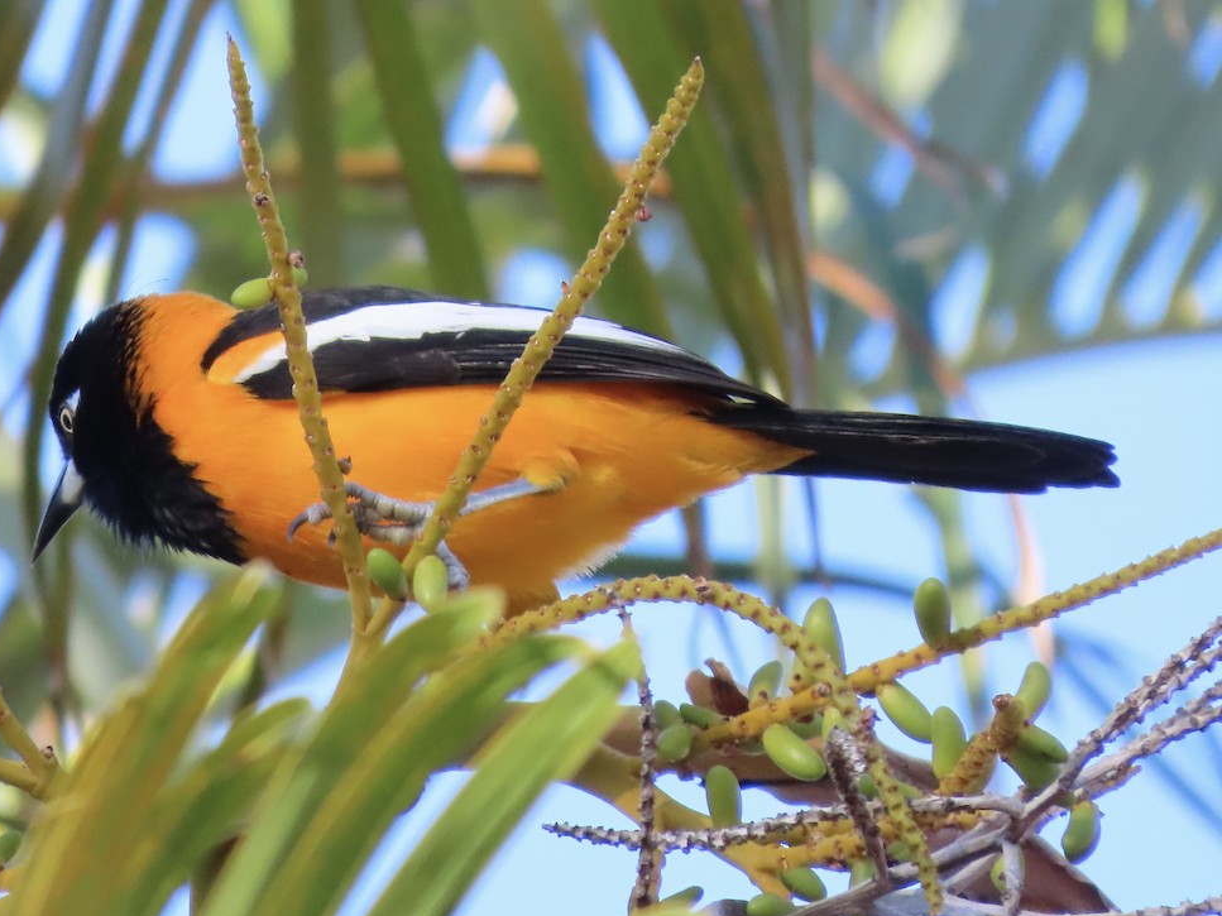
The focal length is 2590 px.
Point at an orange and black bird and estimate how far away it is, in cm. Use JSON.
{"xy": [412, 416], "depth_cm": 50.3}
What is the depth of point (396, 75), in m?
0.455
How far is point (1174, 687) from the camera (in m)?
0.308
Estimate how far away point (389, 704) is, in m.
0.280
